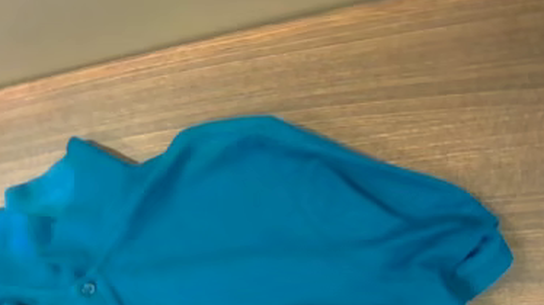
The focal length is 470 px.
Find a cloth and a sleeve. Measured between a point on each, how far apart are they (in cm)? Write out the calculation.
Cloth: at (227, 285), depth ≈ 40.1 cm
Sleeve: at (389, 212), depth ≈ 37.5 cm
Gap across the image ≈ 14.5 cm
Depth gap = 40.1 - 37.5 = 2.6 cm
Total distance = √(gap across the image² + depth gap²) = √(14.5² + 2.6²) = 14.7 cm
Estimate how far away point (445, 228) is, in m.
0.36
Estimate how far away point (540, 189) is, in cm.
37.2
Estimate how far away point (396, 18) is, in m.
0.44
